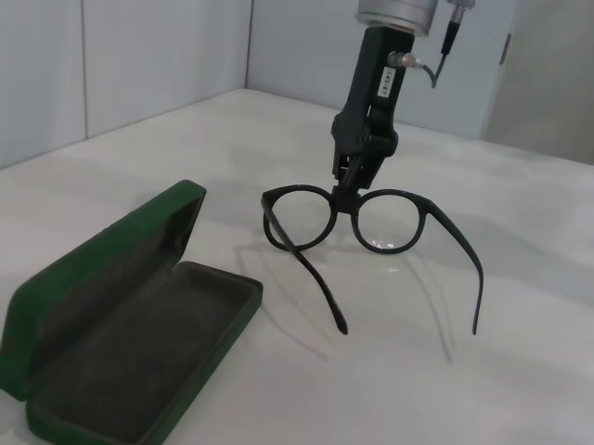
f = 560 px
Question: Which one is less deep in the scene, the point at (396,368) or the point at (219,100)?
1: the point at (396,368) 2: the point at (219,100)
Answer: 1: the point at (396,368)

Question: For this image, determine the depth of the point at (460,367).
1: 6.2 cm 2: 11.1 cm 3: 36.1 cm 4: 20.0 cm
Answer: 3: 36.1 cm

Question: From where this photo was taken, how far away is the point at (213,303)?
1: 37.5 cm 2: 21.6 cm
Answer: 1: 37.5 cm

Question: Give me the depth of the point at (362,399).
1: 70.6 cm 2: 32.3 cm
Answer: 2: 32.3 cm

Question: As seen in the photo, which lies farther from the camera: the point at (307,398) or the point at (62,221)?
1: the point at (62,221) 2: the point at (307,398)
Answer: 1: the point at (62,221)

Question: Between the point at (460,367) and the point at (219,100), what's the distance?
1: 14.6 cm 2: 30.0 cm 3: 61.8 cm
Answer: 3: 61.8 cm

